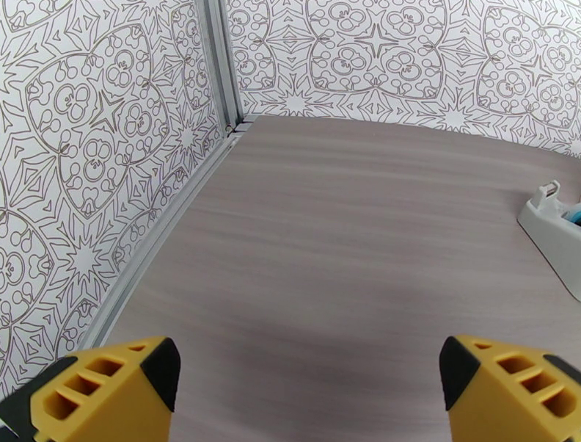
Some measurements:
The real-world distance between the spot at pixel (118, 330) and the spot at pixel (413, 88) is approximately 44.8 centimetres.
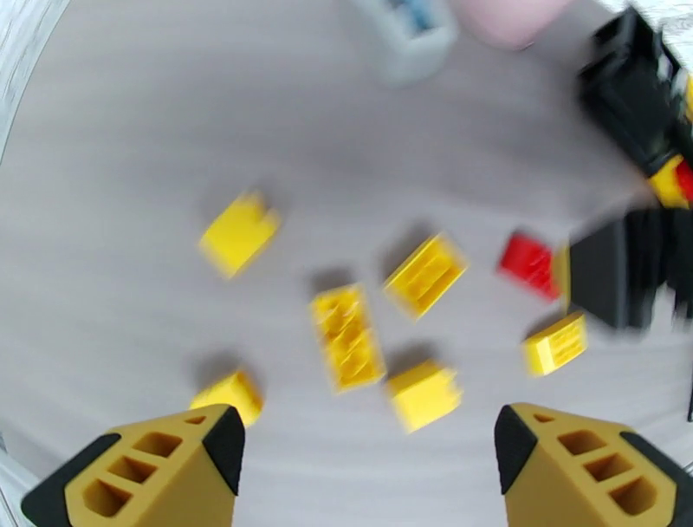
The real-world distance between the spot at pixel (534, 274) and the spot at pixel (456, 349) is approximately 8.3 centimetres.
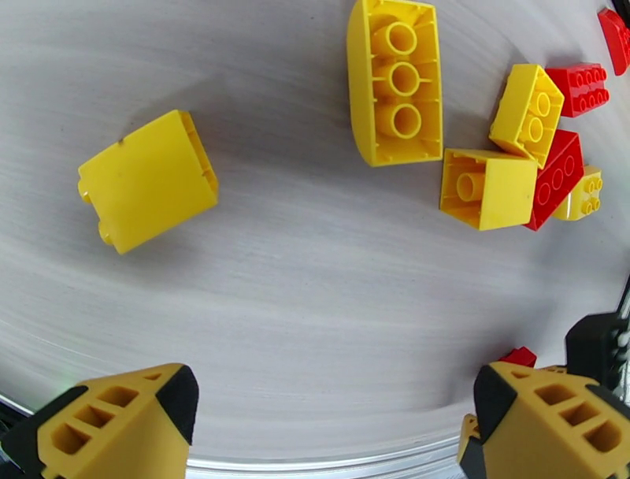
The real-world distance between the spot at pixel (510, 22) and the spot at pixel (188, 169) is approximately 18.7 centimetres.
